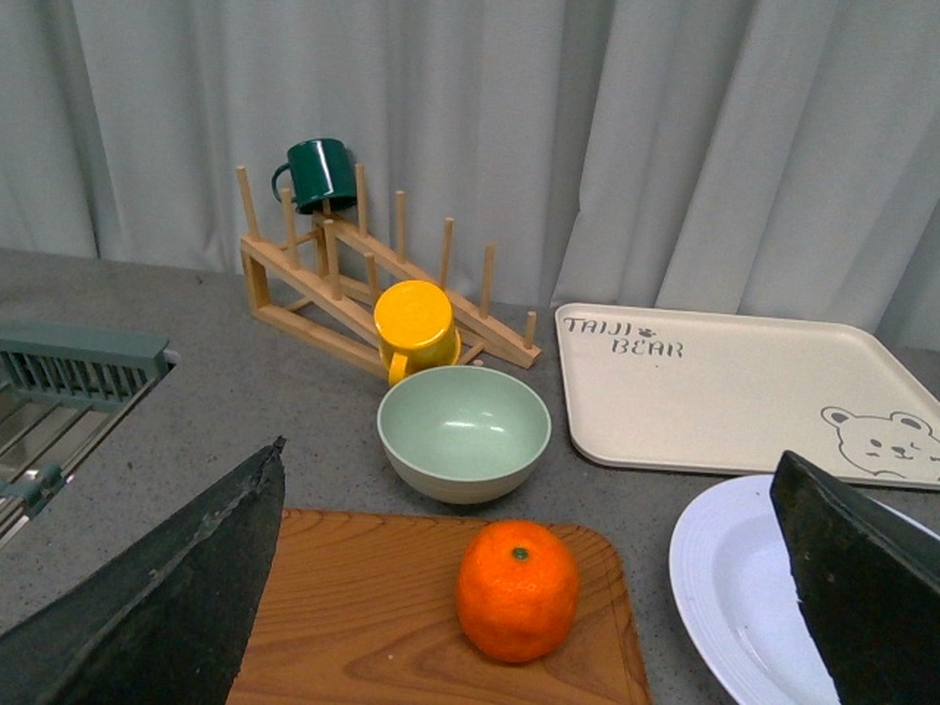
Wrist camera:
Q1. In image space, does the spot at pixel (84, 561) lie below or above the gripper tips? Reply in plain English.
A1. In the photo, the spot at pixel (84, 561) is below the gripper tips.

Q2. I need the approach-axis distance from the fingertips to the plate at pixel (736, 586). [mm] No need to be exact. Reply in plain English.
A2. 187 millimeters in the pointing direction.

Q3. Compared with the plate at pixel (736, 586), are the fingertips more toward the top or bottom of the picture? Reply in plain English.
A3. The fingertips are closer to the top edge than the plate at pixel (736, 586).

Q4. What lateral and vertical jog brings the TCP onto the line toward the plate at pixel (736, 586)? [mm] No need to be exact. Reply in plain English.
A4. Roughly 171 millimeters to the right and 263 millimeters down.

